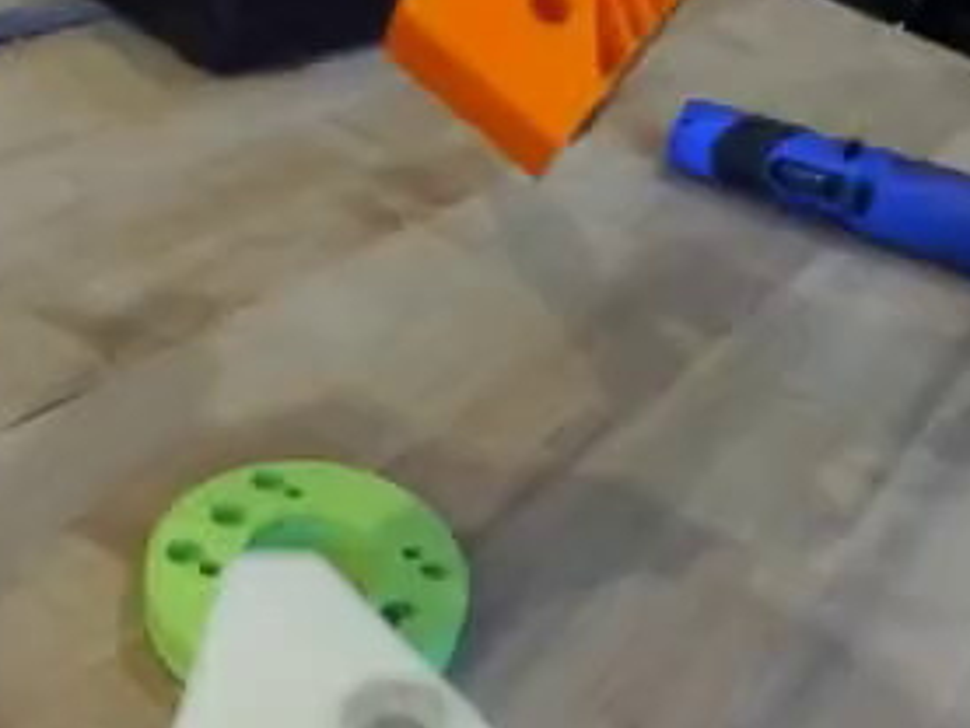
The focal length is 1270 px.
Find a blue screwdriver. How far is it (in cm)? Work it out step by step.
Position in the image: (933, 211)
Edge pixels: (877, 240), (902, 156)
Apparent size = √((902 - 877)² + (240 - 156)²) = 88 px
True size ≈ 4.2 cm
Distance from the camera = focal length · true size / apparent size = 1270 · 4.2 / 88 = 60.6 cm
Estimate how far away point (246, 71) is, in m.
0.63
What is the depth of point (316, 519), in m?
0.37
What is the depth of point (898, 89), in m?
0.84
